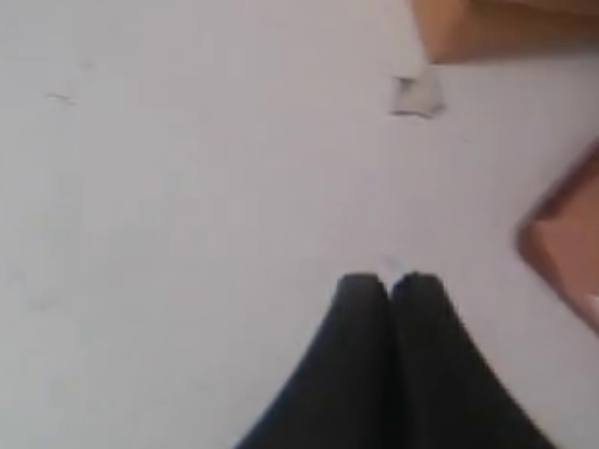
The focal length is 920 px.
> Which one is deeper in the image, the surface at (x=66, y=210) or the surface at (x=493, y=446)?
The surface at (x=66, y=210)
> What's the distance from my viewpoint to the surface at (x=511, y=289)?
Approx. 14.4 inches
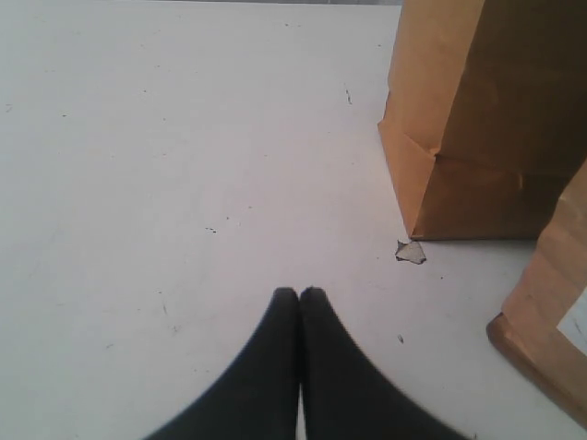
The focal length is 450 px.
> Which one is deeper in the image, the bag at (x=487, y=120) or the small paper scrap at (x=411, y=253)?
The small paper scrap
> What's the distance from my viewpoint to the surface at (x=136, y=387)?
Approx. 9.5 inches
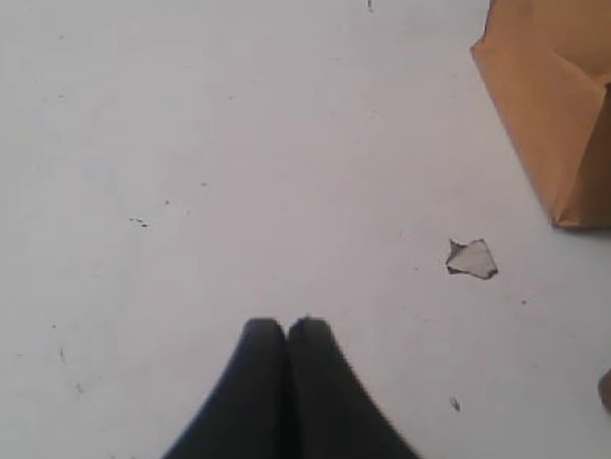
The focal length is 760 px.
> Which one is deeper in the image, the surface at (x=276, y=304) or the surface at (x=122, y=173)?
The surface at (x=122, y=173)
> What's the distance from my viewpoint to the surface at (x=236, y=442)?
Approx. 3.2 inches
